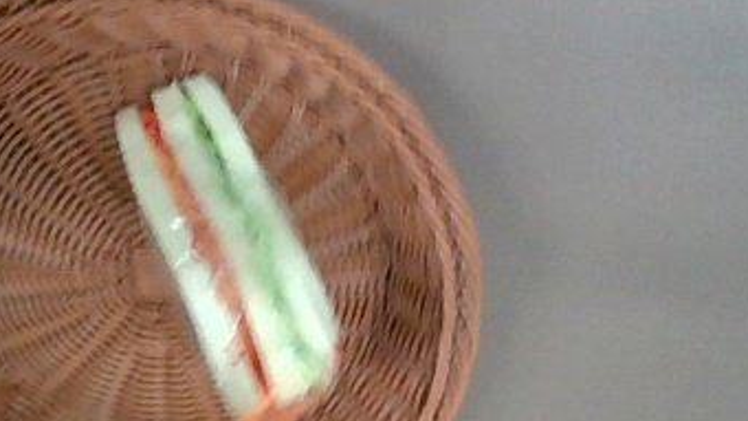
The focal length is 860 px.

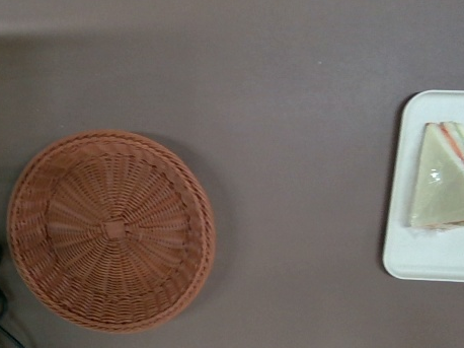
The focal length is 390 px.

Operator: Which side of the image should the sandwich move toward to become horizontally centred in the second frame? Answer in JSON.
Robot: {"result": "left"}
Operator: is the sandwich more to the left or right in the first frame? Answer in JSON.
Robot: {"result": "left"}
